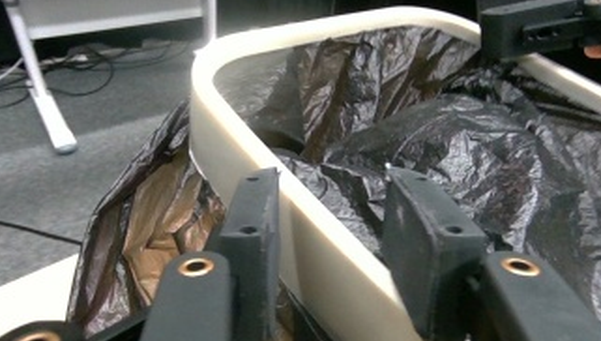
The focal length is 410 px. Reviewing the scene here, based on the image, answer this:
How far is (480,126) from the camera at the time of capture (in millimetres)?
142

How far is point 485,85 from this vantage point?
20.5cm

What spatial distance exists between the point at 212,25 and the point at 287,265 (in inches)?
76.12

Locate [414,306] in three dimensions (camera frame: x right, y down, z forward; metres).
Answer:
(0.021, 0.026, 0.076)

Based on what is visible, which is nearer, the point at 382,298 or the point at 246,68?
the point at 382,298

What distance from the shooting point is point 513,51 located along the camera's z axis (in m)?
0.202

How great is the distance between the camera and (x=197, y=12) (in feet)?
6.061

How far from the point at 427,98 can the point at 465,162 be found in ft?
0.342

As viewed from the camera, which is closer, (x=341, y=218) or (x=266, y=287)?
(x=266, y=287)

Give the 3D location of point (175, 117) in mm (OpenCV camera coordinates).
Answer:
(-55, -23, 178)

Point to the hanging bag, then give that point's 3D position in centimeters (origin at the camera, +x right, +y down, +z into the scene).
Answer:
[139,227], at (-6.6, 2.4, 16.5)

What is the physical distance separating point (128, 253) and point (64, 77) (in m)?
1.897

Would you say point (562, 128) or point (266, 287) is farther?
point (562, 128)

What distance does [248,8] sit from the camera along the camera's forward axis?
220.4 cm

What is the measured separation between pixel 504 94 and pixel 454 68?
3.5 centimetres

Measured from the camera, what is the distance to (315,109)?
7.96 inches

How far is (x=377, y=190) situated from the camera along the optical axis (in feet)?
0.331

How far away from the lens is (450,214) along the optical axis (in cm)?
7.6
